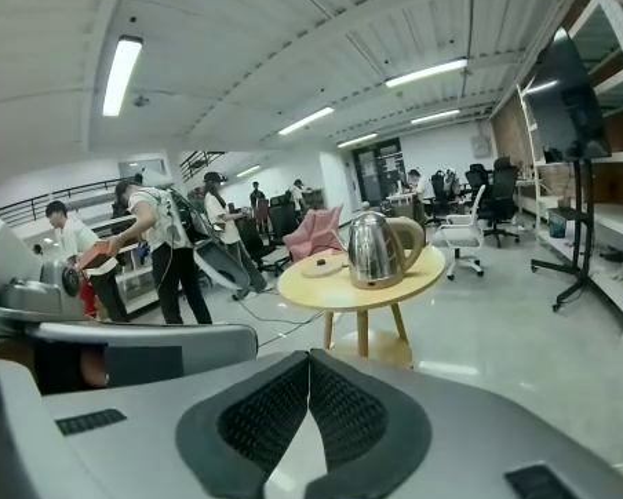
How far away does pixel (301, 80) sit from the point where this was shot? A rough figure will do. -> Pixel (301, 80) sits 2.7m from the camera.
Depth check: which is nearer the camera, pixel (268, 123) or pixel (149, 294)? -> Out of pixel (268, 123) and pixel (149, 294), closest to the camera is pixel (149, 294).
Tell me how far into the scene pixel (396, 163) sits, measured from the camera. A rough figure will do. -> Relative to the camera, pixel (396, 163) sits at a depth of 5.1m.
Is the distance from the camera to pixel (250, 69) greater than the distance to pixel (182, 130)? Yes or no? -> no
Can you tell how far pixel (443, 84) is from the camera? A rough figure will do. -> The camera sees pixel (443, 84) at a depth of 3.2m.
What's the length of the vector from pixel (396, 163) to pixel (268, 123)? A rough figure will do. -> A straight line from pixel (396, 163) to pixel (268, 123) would be 3.4m long.
